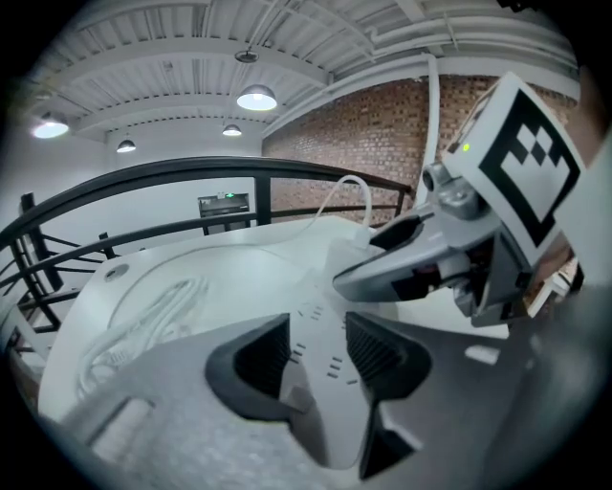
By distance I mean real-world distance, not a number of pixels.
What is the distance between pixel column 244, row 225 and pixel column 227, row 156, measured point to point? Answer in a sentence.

The real-world distance between pixel column 244, row 225 and pixel column 227, row 156 is approximately 4894 millimeters.

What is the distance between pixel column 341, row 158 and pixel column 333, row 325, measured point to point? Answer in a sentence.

The real-world distance between pixel column 341, row 158 and pixel column 333, row 325 is approximately 2367 millimeters.

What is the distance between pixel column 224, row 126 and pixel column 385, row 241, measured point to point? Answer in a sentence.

The real-world distance between pixel column 224, row 126 and pixel column 385, row 241 is approximately 5526 millimeters.

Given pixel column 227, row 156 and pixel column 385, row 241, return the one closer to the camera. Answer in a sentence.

The nearer to the camera, of pixel column 227, row 156 and pixel column 385, row 241, is pixel column 385, row 241.

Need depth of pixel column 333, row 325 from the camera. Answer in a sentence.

Looking through the camera, pixel column 333, row 325 is about 123 millimeters away.

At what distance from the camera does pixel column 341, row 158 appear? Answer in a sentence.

Looking through the camera, pixel column 341, row 158 is about 1996 millimeters away.

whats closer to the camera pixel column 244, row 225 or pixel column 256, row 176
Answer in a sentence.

Comparing pixel column 244, row 225 and pixel column 256, row 176, the smaller distance from the camera belongs to pixel column 256, row 176.

